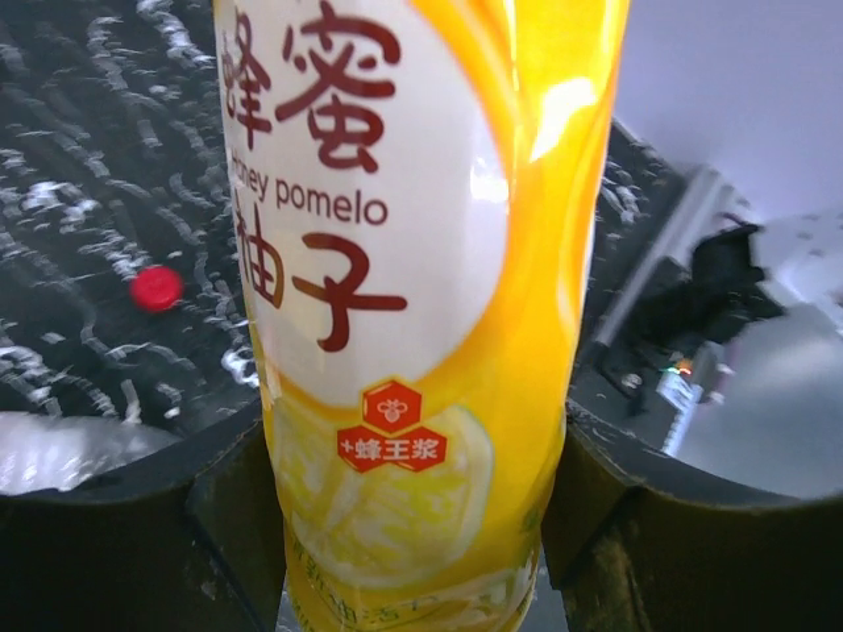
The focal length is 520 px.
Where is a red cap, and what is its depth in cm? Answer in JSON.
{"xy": [156, 289], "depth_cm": 38.2}
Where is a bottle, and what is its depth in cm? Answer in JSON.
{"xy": [416, 144], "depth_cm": 5.9}
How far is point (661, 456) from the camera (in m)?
0.086
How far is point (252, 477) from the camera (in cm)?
9.3
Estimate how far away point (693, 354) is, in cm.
56.4
